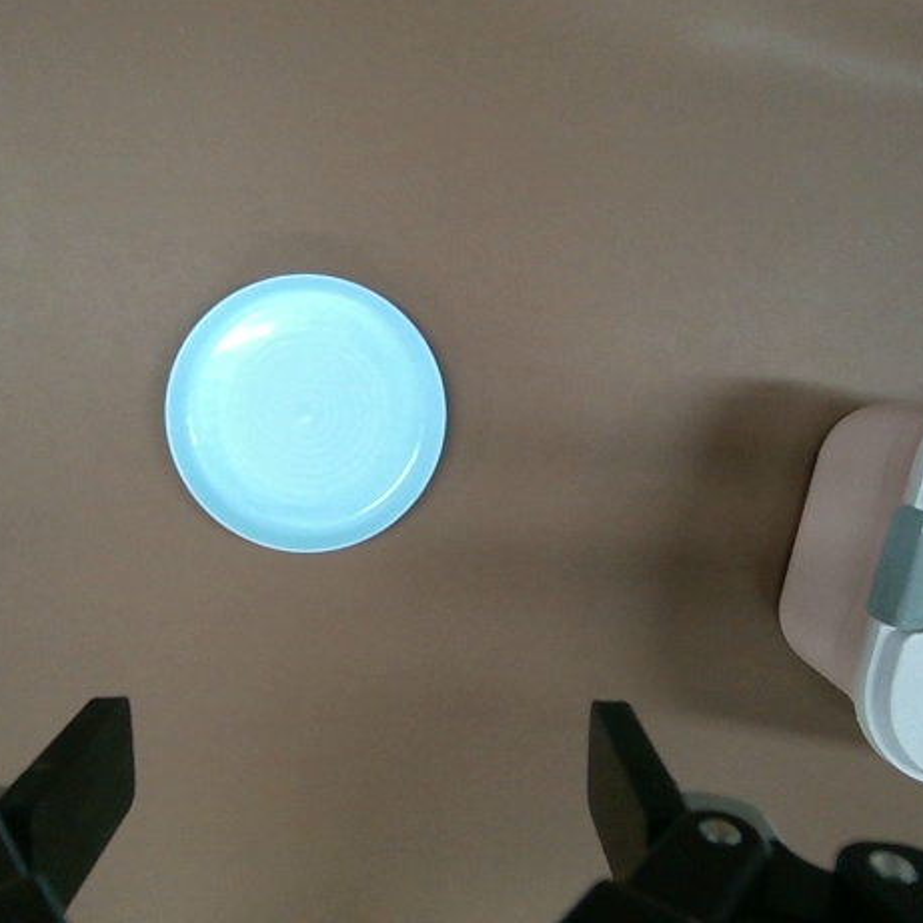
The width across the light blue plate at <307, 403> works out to 18.5 cm.
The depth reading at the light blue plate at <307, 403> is 53.1 cm.
